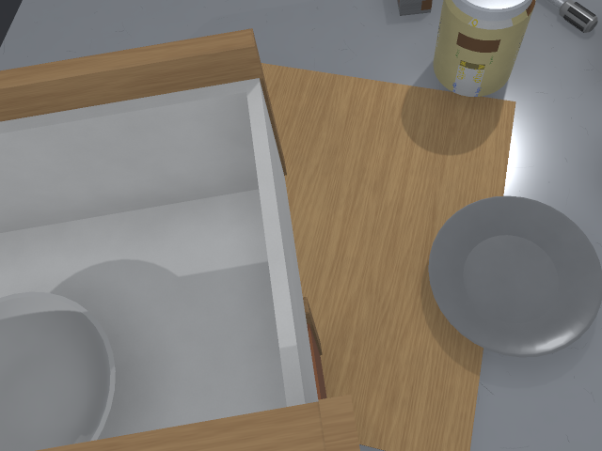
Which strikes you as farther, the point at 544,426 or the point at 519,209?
the point at 519,209

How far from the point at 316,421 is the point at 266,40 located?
0.570m

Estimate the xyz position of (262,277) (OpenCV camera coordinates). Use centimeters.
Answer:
(-2.5, 3.5, 39.8)

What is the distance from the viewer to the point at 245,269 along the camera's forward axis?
0.402m

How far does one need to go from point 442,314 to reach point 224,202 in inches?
9.56

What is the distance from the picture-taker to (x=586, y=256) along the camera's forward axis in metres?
0.536

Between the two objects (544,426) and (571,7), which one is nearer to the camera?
(544,426)

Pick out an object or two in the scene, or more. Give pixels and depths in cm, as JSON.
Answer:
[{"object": "plate", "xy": [515, 276], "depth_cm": 54.9}, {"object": "screwdriver", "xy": [576, 14], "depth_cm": 65.2}, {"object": "bowl", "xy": [19, 377], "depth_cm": 38.3}]

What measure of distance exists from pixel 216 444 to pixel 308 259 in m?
0.372

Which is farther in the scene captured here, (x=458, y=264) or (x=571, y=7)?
(x=571, y=7)

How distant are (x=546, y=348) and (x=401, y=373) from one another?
128 millimetres

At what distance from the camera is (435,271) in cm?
54.4

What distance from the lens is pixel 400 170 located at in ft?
2.006

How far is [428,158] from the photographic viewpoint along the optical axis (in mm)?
614

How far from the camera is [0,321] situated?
38.2cm

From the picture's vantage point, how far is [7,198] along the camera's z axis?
391 millimetres

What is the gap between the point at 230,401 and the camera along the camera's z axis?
0.367 metres

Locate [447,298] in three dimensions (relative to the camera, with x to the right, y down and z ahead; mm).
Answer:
(133, 66, 535)
